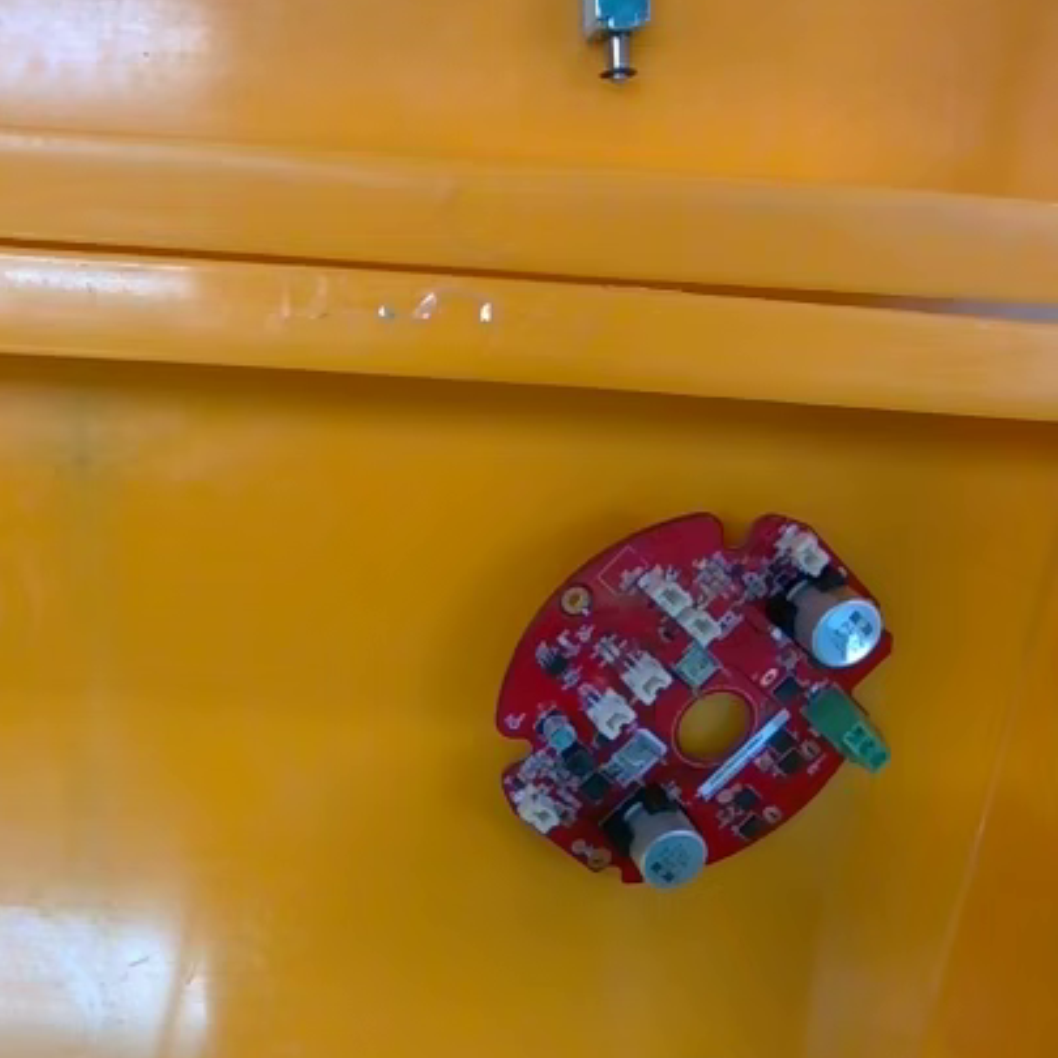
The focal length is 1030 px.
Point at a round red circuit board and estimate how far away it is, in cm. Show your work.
Location: (607, 685)
Edge pixels: (510, 799), (863, 584)
Apparent span = sqrt((863 - 510)^2 + (799 - 584)^2) = 413 px
Actual span ≈ 9.0 cm
Distance from the camera = focal length * actual span / apparent span = 1030 * 9.0 / 413 = 22.4 cm
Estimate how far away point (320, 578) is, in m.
0.231
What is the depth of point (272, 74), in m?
0.198
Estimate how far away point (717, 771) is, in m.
0.243
